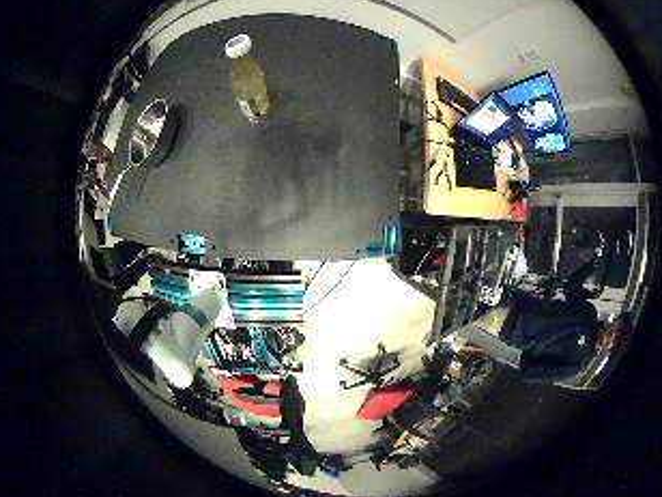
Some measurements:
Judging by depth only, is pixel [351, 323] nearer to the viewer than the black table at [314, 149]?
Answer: no
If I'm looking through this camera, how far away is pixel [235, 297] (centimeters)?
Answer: 49.8 cm
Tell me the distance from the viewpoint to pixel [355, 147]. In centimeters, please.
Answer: 36.7 cm
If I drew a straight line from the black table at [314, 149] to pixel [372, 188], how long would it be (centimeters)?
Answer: 18.3 cm
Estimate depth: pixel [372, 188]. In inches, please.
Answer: 15.8 in
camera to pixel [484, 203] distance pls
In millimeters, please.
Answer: 540 mm
